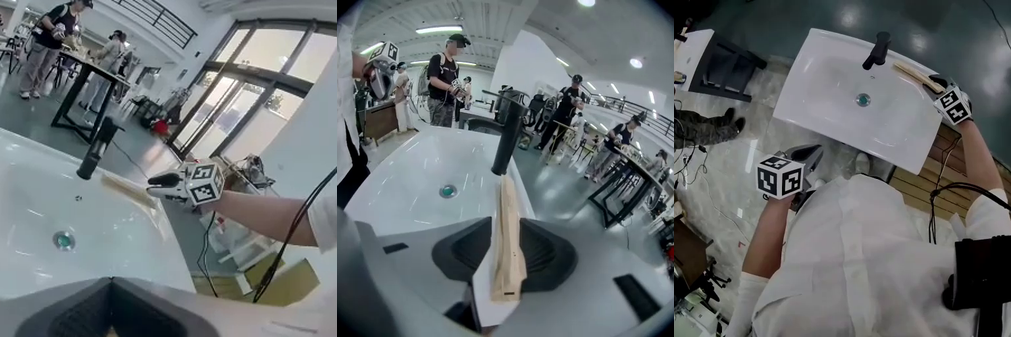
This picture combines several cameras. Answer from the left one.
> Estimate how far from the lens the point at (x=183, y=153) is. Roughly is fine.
13ft
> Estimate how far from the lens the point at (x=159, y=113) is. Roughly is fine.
15ft
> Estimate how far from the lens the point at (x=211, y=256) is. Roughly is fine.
5ft
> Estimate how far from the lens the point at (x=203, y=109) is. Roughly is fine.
14ft
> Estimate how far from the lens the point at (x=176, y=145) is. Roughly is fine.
14ft
